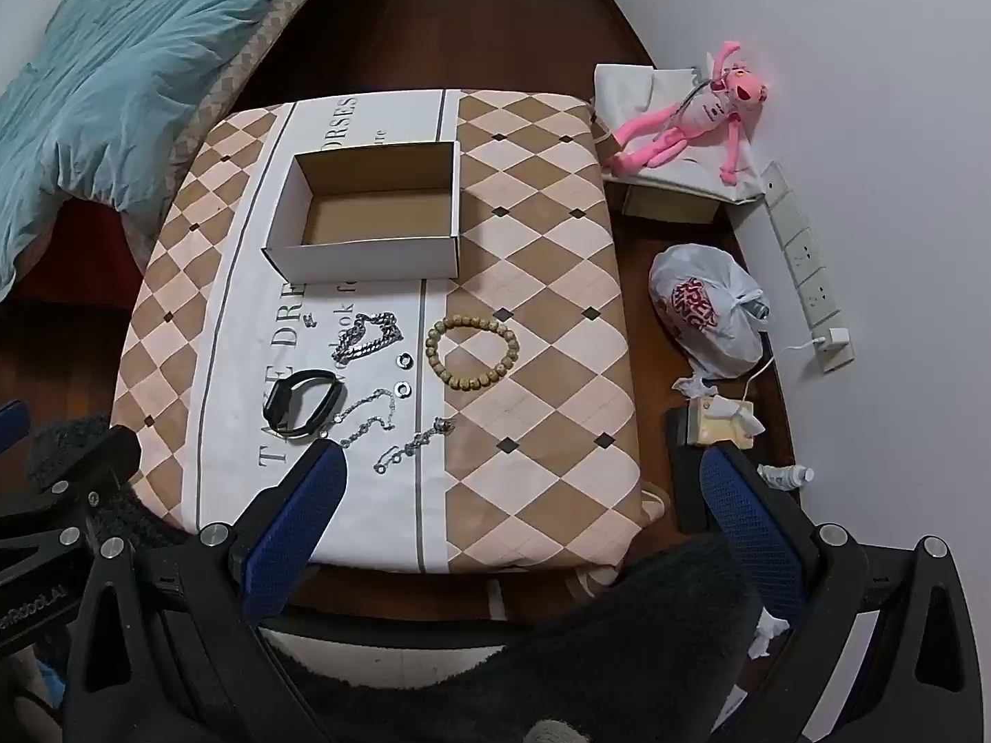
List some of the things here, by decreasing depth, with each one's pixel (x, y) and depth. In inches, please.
1. pink panther plush toy: [717, 100], 30.1 in
2. white plastic bag: [714, 309], 28.2 in
3. plastic bottle: [797, 476], 25.0 in
4. white power adapter: [838, 337], 22.4 in
5. open cardboard box: [379, 211], 16.8 in
6. wooden bead bracelet: [493, 375], 14.4 in
7. silver chain bracelet: [346, 351], 14.4 in
8. silver chain bracelet: [441, 426], 13.6 in
9. black fitness band: [276, 408], 12.3 in

